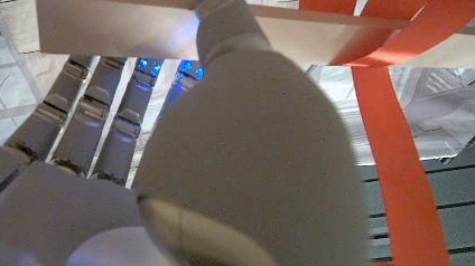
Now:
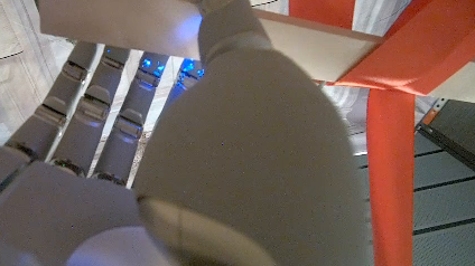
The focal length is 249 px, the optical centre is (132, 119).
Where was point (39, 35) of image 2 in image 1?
hidden
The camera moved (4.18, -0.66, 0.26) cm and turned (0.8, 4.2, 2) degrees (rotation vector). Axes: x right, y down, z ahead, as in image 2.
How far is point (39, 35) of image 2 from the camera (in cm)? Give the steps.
In image 1: hidden, so can't triangulate
Depth by eye ≈ 53.5 cm
